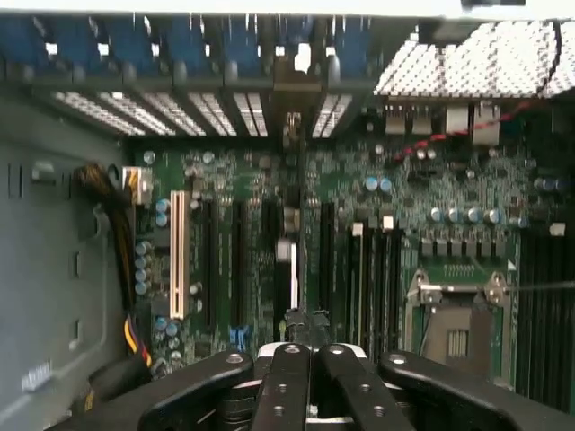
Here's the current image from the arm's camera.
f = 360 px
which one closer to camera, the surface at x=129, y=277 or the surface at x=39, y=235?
the surface at x=39, y=235

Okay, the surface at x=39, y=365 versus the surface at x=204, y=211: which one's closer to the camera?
the surface at x=39, y=365

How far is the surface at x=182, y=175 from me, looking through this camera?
around 24.9 cm

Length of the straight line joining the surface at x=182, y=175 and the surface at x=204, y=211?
around 3.1 cm

